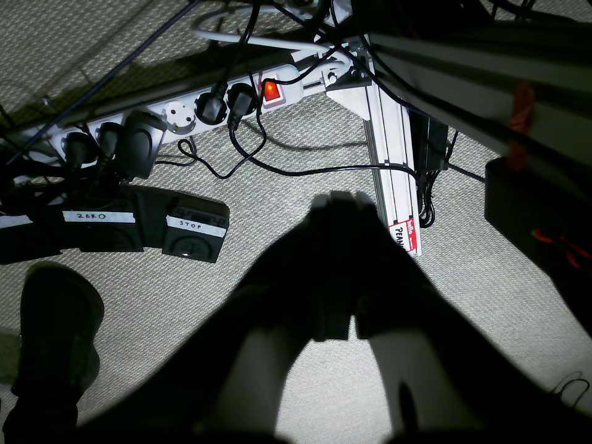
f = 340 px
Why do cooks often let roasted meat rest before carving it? Resting helps the meat hold on to its juices when it is cut.
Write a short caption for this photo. Power strip and labelled black pedals on grey carpet
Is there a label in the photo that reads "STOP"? Yes, it does appear.
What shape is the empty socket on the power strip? Round
Depth of the shoe located at (59, 320) from the viewer (inches)? It's roughly 25.1 inches from the lens.
I want to know how far the surface at (177, 103) is from the camera. Answer in inches. It's roughly 17.4 inches from the lens.
